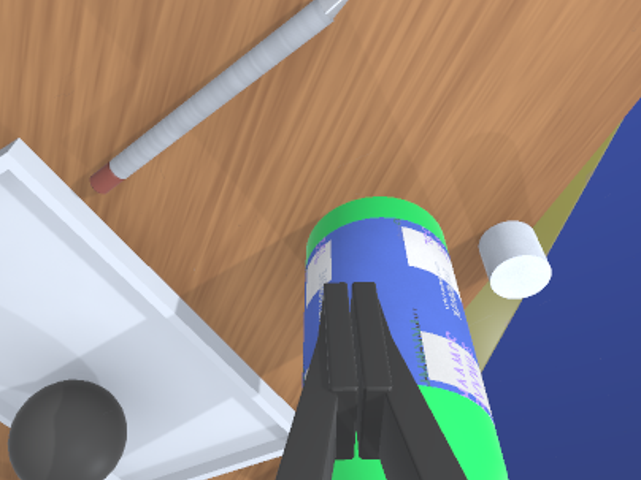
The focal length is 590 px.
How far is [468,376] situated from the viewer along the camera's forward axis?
0.613 ft

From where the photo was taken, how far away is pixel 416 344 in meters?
0.19

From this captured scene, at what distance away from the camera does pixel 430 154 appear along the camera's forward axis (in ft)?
0.78

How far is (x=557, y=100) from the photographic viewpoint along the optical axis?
0.22 metres

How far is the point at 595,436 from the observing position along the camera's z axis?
2.02m

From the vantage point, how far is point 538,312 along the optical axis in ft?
5.40
